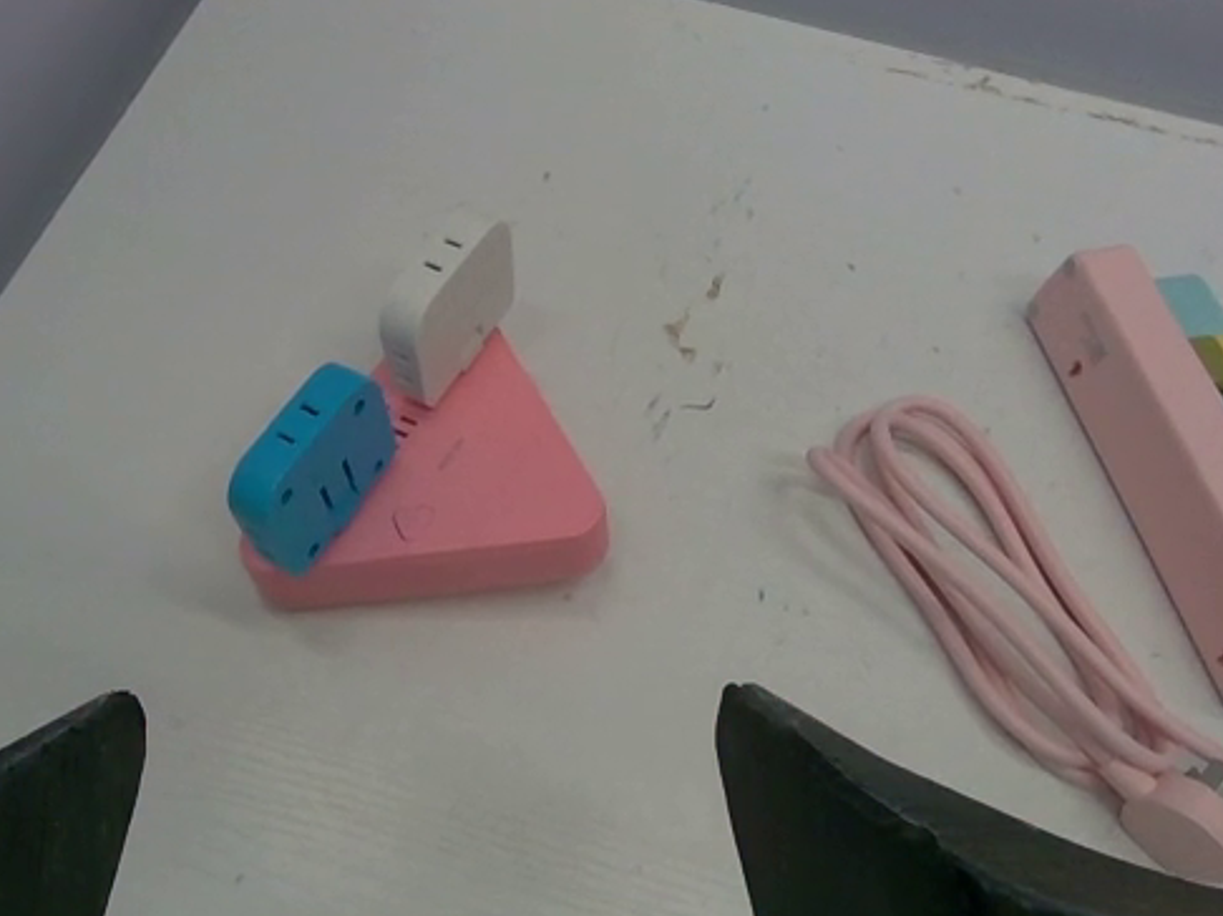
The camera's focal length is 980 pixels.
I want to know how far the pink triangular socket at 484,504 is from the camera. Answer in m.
0.354

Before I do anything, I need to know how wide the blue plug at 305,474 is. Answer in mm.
65

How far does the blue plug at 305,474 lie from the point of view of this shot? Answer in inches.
12.3

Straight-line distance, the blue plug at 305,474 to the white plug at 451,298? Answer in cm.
8.5

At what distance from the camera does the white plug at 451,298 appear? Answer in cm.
34.5

